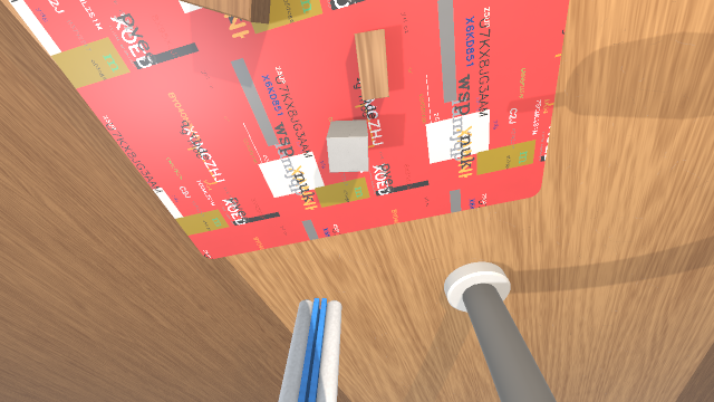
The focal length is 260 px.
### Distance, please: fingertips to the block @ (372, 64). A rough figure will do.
20 cm

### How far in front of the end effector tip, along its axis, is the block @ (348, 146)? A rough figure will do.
15 cm

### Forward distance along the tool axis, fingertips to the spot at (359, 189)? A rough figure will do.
21 cm

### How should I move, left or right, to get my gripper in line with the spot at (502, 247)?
right

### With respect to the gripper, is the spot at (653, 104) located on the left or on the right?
right

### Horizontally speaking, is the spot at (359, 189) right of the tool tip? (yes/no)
yes

